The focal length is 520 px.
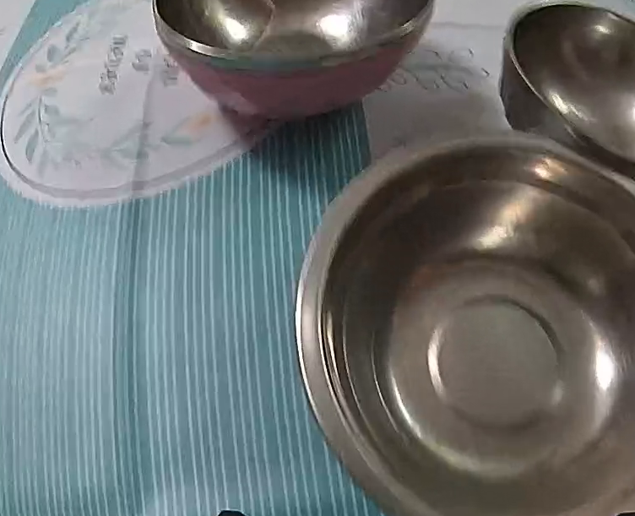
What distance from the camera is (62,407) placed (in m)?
0.187

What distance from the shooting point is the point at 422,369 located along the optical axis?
0.599 ft

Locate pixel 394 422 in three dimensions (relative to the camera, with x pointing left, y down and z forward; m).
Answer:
(-0.026, 0.056, 0.171)

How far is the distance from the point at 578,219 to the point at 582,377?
6.2cm

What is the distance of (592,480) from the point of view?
0.146m

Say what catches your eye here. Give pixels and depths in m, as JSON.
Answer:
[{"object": "plain round steel bowl", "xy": [612, 86], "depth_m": 0.213}, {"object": "pink-sided bowl", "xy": [292, 13], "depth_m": 0.233}, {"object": "wide flat-bottomed bowl", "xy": [512, 342], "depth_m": 0.188}]

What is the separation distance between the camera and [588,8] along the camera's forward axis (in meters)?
0.209

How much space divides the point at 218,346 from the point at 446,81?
17.2cm

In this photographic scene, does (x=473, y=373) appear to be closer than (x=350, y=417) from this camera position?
No

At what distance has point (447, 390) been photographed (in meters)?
0.181

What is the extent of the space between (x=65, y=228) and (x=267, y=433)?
13.5cm

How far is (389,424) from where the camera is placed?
0.548 feet

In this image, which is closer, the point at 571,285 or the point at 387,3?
the point at 571,285

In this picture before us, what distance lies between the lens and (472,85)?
254 mm

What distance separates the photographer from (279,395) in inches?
7.29

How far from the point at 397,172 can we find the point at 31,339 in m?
0.164

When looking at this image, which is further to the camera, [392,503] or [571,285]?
[571,285]

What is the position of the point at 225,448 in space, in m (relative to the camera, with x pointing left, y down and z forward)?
(0.035, 0.066, 0.177)
